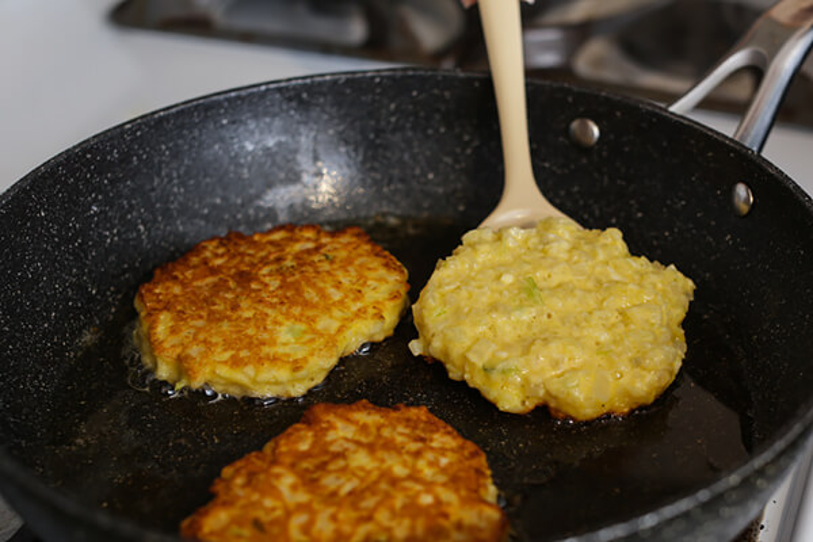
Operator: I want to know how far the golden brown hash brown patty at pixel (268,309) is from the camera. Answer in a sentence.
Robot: The estimated depth of the golden brown hash brown patty at pixel (268,309) from the camera is 0.473 meters.
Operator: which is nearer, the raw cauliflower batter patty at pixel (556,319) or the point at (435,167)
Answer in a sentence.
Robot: In this photo, of the raw cauliflower batter patty at pixel (556,319) and the point at (435,167), the one closer to the camera is the raw cauliflower batter patty at pixel (556,319).
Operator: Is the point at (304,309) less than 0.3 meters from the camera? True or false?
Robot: False
